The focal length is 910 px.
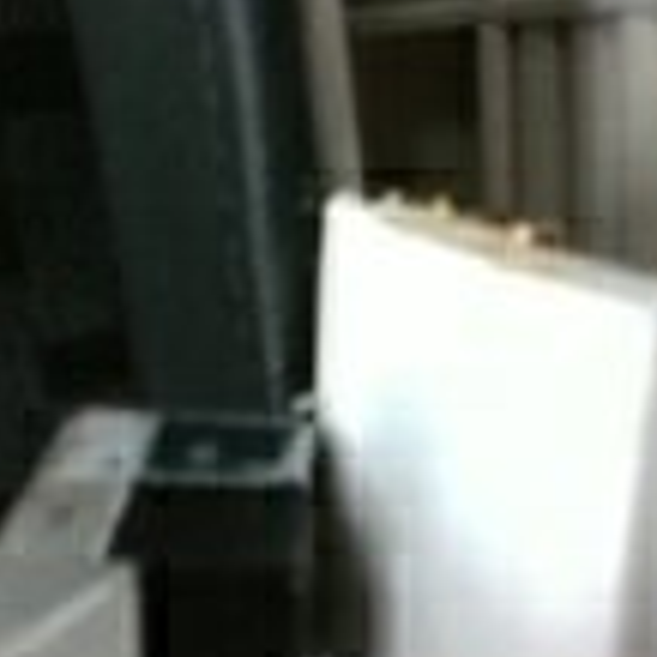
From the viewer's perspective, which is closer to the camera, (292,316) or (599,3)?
(599,3)

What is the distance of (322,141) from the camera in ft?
0.61

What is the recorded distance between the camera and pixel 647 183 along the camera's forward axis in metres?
0.13

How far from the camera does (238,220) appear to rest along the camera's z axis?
0.714ft

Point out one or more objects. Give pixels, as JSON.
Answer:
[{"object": "dark upright post", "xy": [201, 280]}, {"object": "broad cream-white lampshade", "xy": [491, 473]}]

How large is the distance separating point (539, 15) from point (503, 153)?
0.80 inches

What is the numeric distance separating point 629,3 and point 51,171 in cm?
26.1

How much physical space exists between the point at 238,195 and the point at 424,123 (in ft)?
0.20

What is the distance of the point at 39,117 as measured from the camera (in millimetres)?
335

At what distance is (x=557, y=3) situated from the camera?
129 mm

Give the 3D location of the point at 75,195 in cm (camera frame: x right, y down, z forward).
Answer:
(-9.1, -4.8, 33.9)

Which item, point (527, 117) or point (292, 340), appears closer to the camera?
point (527, 117)

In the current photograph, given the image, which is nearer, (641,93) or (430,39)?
(641,93)

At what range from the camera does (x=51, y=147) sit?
1.109 ft

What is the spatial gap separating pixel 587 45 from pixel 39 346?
28.4 centimetres

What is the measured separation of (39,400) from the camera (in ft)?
1.23

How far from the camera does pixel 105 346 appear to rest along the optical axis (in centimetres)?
35.8

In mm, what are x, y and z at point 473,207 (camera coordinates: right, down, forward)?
(24, -20, 153)
